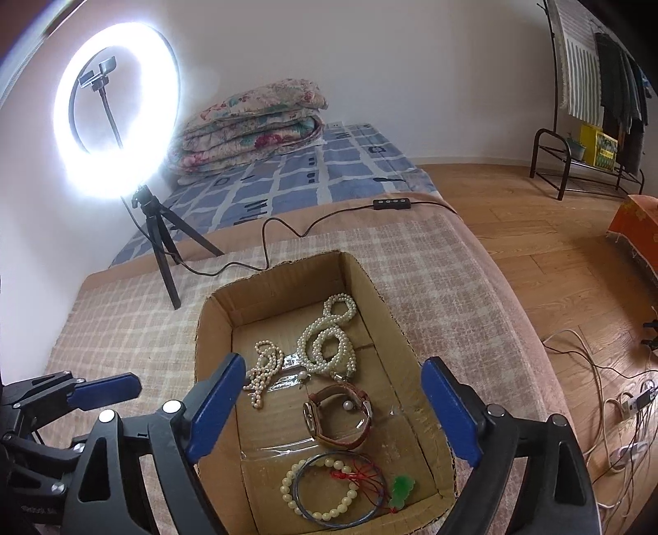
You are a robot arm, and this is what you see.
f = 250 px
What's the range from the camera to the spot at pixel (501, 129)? Around 46.7 inches
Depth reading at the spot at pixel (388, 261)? Around 13.4 inches
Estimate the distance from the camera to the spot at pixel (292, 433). Around 7.8 inches
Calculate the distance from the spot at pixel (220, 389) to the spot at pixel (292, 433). Around 5.7 inches
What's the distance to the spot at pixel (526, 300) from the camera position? Around 24.2 inches
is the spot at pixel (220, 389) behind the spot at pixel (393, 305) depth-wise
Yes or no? No
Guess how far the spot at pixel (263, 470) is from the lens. Around 6.8 inches
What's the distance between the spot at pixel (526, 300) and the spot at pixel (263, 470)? Around 31.9 inches
